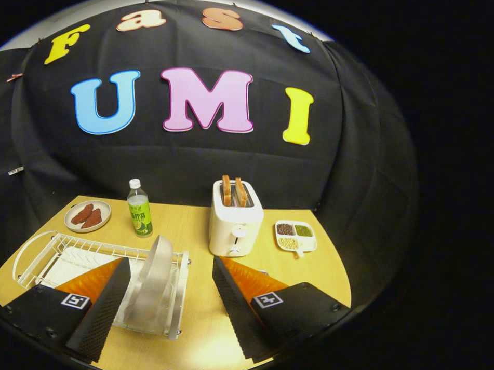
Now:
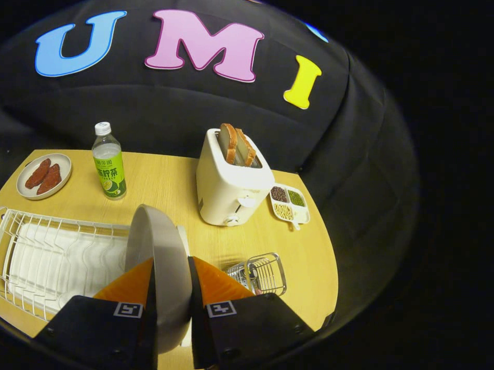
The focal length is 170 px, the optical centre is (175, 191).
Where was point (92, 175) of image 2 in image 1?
[127, 219]
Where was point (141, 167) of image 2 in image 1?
[165, 215]
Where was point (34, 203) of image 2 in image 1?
[78, 234]
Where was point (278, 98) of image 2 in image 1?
[278, 140]
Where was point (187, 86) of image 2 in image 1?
[197, 144]
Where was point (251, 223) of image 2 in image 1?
[255, 254]
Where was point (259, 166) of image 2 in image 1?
[252, 205]
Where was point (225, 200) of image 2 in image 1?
[224, 234]
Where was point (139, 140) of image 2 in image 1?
[163, 194]
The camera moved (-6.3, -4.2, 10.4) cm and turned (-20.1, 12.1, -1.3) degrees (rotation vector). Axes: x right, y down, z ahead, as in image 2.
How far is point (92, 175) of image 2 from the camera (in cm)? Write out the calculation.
Match in image 1: (127, 219)
Lens distortion: too large to triangulate
Depth by eye ~ 43.8 cm
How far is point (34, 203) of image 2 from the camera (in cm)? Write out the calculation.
Match in image 1: (78, 234)
Lens distortion: too large to triangulate
Depth by eye ~ 33.9 cm
